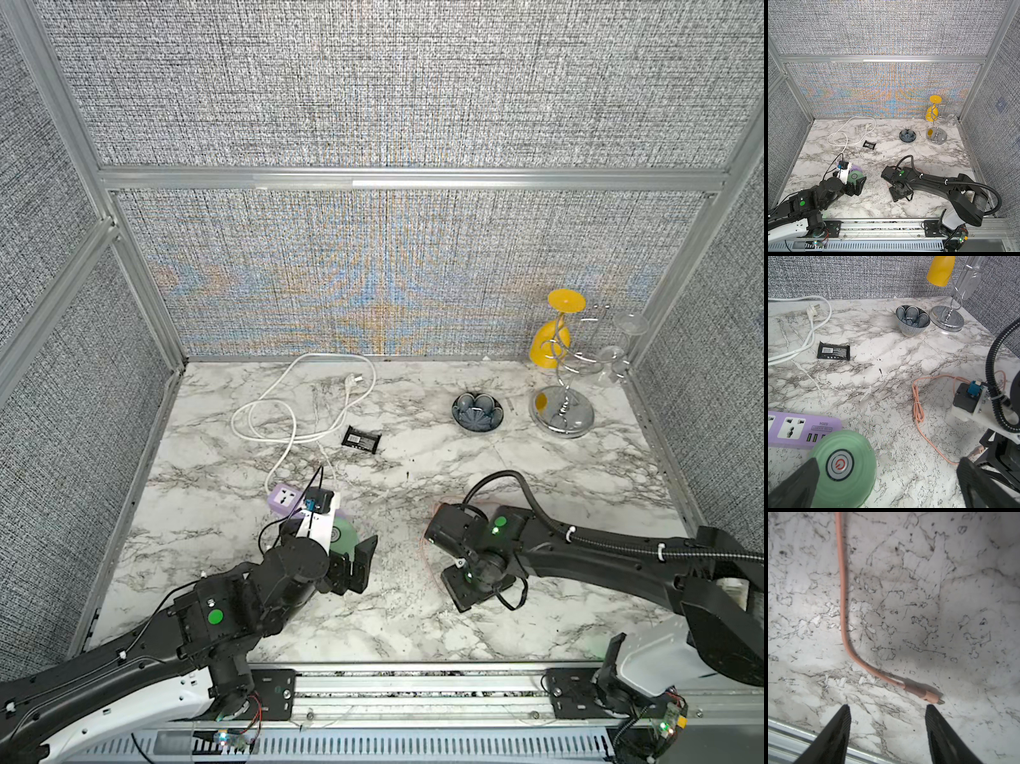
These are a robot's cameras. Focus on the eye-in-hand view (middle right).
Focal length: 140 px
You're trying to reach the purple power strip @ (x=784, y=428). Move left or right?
left
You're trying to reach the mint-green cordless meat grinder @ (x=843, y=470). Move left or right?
left
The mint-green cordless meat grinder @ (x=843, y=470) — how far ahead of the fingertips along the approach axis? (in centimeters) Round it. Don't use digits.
three centimetres
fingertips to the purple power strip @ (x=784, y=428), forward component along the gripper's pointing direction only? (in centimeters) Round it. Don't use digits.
eleven centimetres
